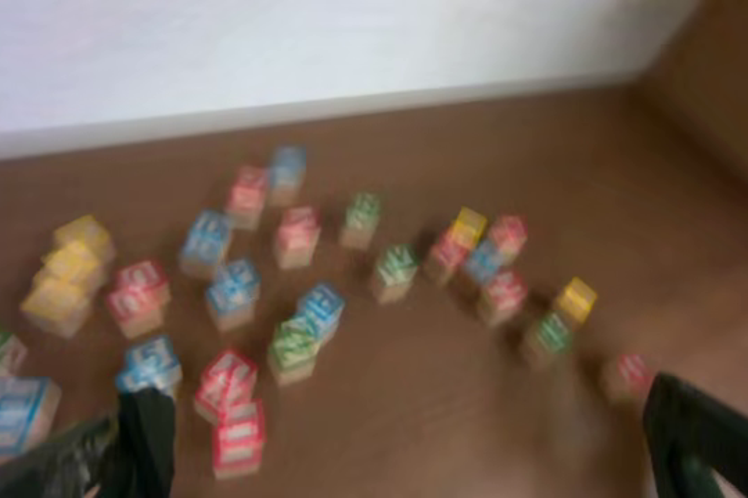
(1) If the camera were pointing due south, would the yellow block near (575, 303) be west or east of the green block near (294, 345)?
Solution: west
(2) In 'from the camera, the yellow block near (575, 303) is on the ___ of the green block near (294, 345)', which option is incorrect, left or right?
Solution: left
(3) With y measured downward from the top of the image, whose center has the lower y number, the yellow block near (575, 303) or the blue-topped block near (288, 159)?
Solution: the blue-topped block
